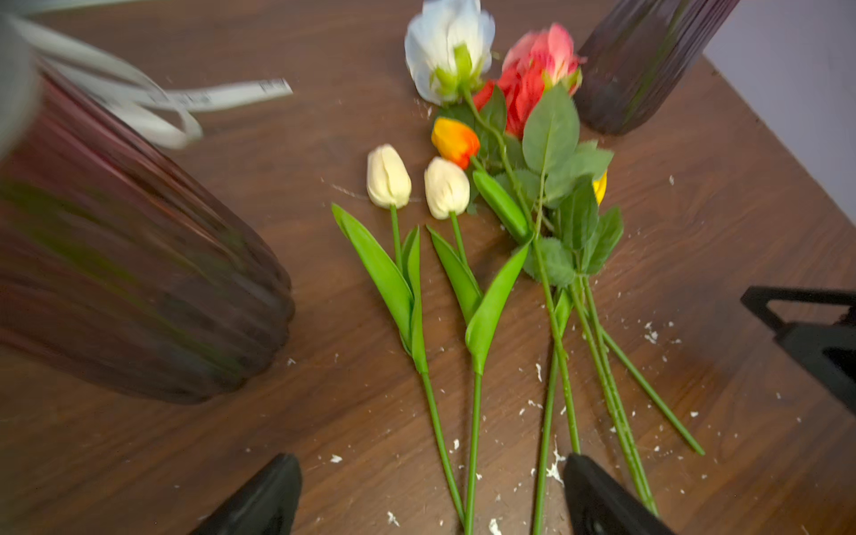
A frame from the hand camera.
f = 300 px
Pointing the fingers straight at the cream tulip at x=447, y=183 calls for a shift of 0.015 m right and 0.051 m up.
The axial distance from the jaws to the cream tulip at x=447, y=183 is 0.186 m.
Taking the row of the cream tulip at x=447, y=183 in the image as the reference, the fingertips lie below it.
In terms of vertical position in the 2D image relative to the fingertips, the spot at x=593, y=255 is further up.
